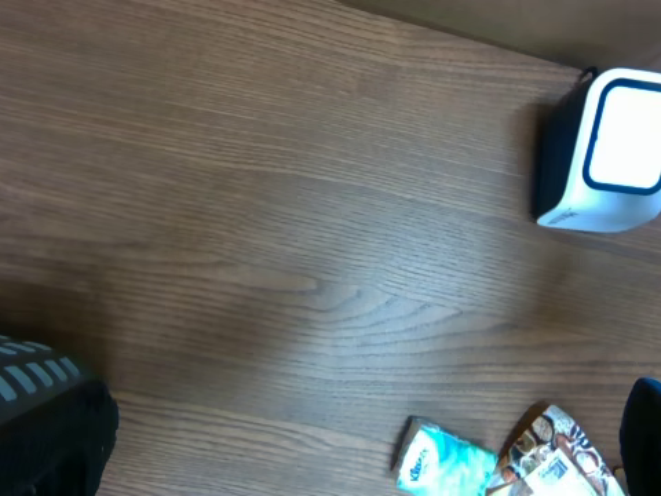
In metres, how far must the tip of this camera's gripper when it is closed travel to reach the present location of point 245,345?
0.30

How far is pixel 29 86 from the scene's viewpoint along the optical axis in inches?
15.24

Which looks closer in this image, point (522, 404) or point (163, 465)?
point (163, 465)

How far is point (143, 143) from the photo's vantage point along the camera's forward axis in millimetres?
390

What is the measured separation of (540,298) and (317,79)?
287mm

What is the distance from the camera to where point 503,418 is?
0.39 meters

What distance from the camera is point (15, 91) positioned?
1.266ft

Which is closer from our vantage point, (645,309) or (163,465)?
(163,465)

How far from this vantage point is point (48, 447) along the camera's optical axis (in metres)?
0.08

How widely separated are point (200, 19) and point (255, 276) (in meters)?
0.24

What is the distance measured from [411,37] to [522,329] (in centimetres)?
29.0

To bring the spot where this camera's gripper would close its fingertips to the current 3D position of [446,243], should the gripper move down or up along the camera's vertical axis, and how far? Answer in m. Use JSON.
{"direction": "up", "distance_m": 0.038}

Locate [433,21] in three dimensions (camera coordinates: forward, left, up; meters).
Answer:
(0.413, -0.096, 0.211)

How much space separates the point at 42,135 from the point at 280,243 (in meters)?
0.22

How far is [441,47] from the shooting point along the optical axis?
1.376 feet

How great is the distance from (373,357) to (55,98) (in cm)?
35.3

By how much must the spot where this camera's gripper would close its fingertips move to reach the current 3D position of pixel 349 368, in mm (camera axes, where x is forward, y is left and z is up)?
(292, -14, -70)

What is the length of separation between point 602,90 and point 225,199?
31.5 centimetres

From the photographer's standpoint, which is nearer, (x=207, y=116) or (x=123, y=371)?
(x=123, y=371)

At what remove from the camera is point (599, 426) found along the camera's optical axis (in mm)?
80

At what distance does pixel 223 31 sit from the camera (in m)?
0.41

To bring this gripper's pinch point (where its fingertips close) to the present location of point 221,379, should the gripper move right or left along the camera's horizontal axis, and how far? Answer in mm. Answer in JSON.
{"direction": "left", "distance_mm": 94}

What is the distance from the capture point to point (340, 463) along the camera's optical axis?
379 millimetres

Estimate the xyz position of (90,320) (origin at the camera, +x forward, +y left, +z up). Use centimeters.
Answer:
(37.4, 19.9, -6.0)

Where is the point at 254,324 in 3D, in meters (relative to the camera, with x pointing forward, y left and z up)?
(0.384, 0.065, -0.065)
